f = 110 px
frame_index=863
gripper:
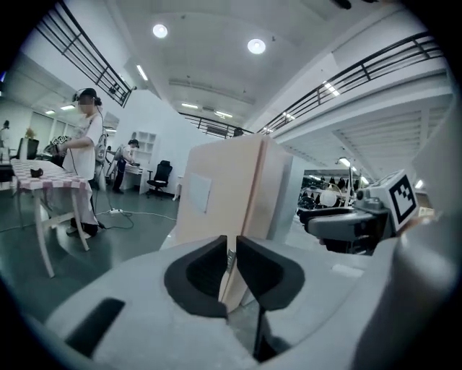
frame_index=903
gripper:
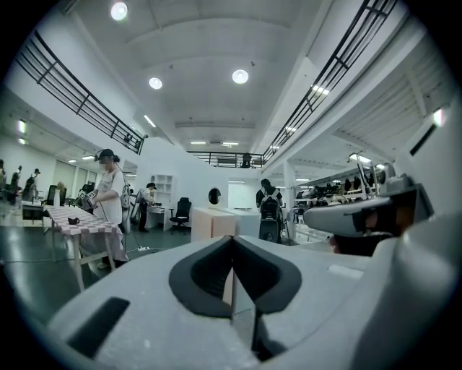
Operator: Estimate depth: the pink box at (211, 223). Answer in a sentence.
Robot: The camera is separated from the pink box at (211, 223) by 0.7 ft.
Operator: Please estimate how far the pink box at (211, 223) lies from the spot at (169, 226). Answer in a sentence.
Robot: In the real scene, the pink box at (211, 223) and the spot at (169, 226) are separated by 12.6 ft, point to point.
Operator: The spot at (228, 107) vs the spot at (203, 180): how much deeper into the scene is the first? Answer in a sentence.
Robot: How much farther the spot at (228, 107) is than the spot at (203, 180) from the camera: 4.7 ft.
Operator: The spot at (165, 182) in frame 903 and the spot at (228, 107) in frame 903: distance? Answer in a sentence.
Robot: The spot at (165, 182) in frame 903 and the spot at (228, 107) in frame 903 are 16.0 ft apart.
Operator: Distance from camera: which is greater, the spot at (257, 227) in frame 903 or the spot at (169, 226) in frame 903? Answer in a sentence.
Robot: As for the spot at (257, 227) in frame 903 and the spot at (169, 226) in frame 903, the farther away is the spot at (169, 226) in frame 903.
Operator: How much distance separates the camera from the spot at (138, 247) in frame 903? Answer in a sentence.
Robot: The estimated depth of the spot at (138, 247) in frame 903 from the camera is 5.2 ft.
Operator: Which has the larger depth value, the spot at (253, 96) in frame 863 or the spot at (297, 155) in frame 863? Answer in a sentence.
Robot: Seen from the camera, of the spot at (253, 96) in frame 863 and the spot at (297, 155) in frame 863 the further one is the spot at (253, 96) in frame 863.
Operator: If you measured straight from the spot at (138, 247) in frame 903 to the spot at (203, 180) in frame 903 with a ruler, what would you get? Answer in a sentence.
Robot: Measured in 3D, the distance from the spot at (138, 247) in frame 903 to the spot at (203, 180) in frame 903 is 9.0 ft.
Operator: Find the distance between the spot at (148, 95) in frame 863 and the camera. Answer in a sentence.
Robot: The z-distance from the camera to the spot at (148, 95) in frame 863 is 9.2 ft.
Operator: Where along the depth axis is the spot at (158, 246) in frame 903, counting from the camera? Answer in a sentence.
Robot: The distance from the camera to the spot at (158, 246) in frame 903 is 6.3 ft.
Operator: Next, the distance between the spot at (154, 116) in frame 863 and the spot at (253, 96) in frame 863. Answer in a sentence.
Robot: The segment joining the spot at (154, 116) in frame 863 and the spot at (253, 96) in frame 863 has a length of 17.1 ft.
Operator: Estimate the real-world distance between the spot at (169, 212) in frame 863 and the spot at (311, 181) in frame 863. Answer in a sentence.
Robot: From the spot at (169, 212) in frame 863 to the spot at (311, 181) in frame 863 it is 10.3 ft.
